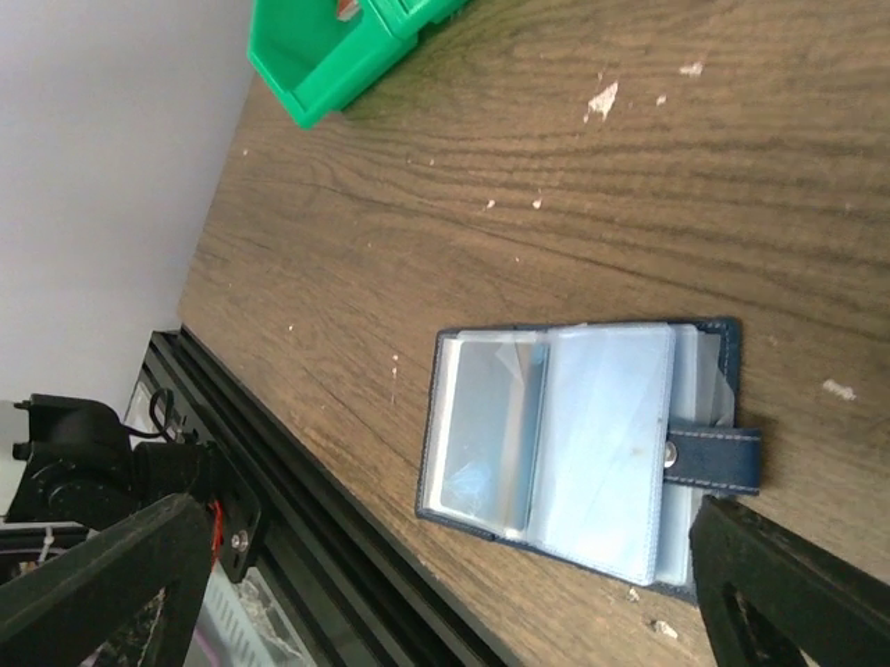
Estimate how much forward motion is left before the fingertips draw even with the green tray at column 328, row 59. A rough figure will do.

36cm

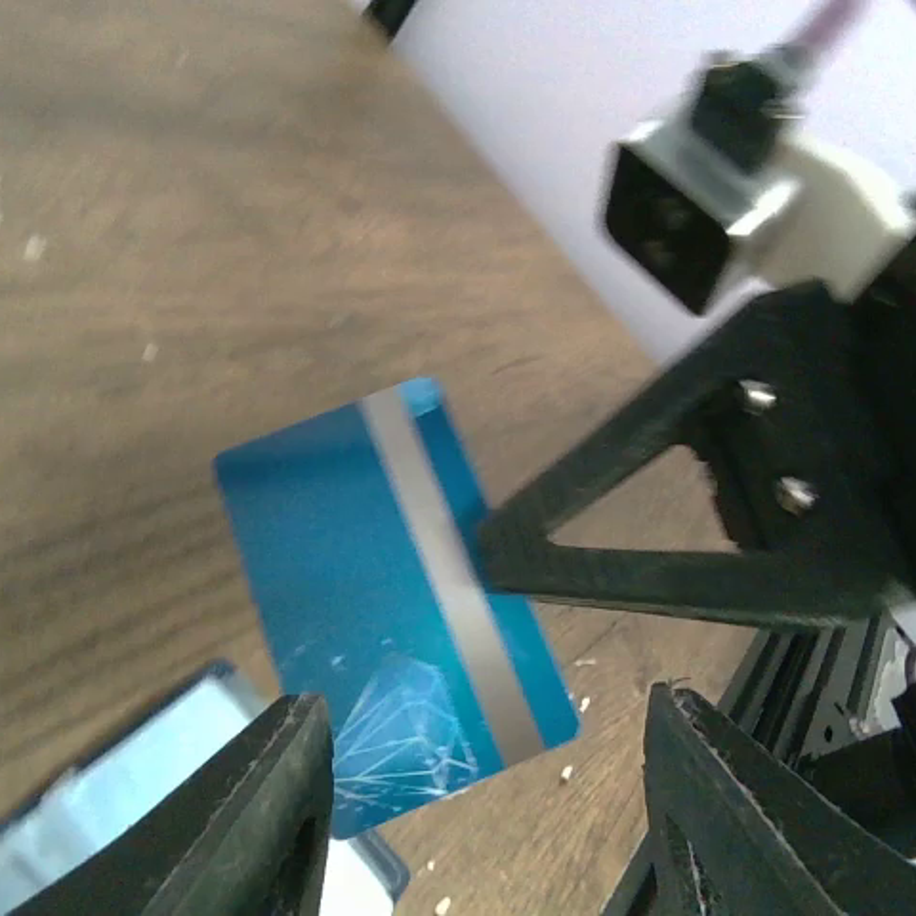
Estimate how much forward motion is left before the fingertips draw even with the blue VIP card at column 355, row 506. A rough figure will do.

7cm

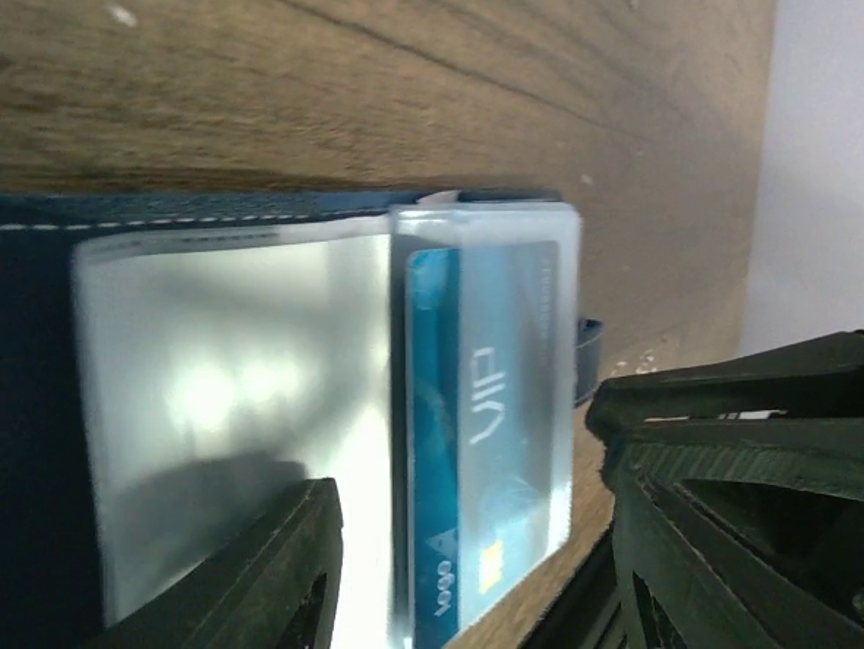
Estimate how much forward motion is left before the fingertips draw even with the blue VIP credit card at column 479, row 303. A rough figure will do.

4cm

